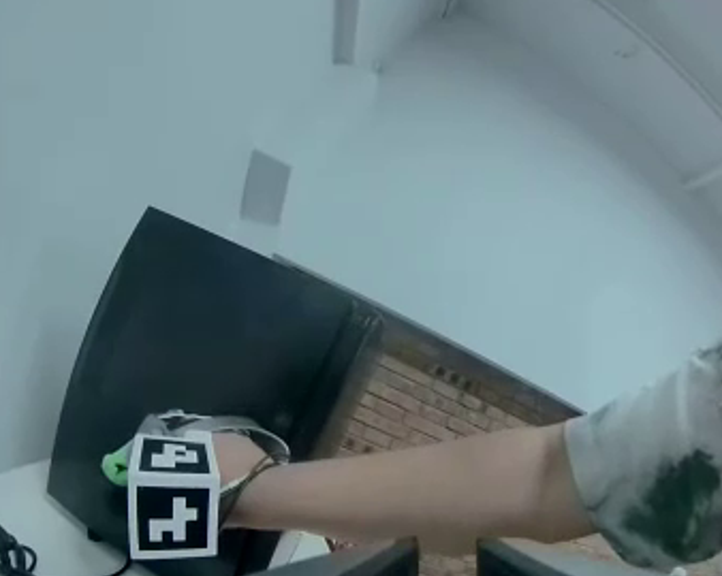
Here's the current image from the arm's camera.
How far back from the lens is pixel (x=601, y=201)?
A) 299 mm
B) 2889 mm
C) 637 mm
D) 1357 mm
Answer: D
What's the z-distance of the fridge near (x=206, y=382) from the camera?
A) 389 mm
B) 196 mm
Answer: A
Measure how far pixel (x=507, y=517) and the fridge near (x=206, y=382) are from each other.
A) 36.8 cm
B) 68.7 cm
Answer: A
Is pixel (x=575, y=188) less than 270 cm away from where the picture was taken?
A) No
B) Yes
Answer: B
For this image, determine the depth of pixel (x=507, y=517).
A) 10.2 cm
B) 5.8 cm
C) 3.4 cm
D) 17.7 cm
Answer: D
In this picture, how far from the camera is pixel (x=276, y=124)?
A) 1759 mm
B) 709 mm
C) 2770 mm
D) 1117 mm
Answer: D
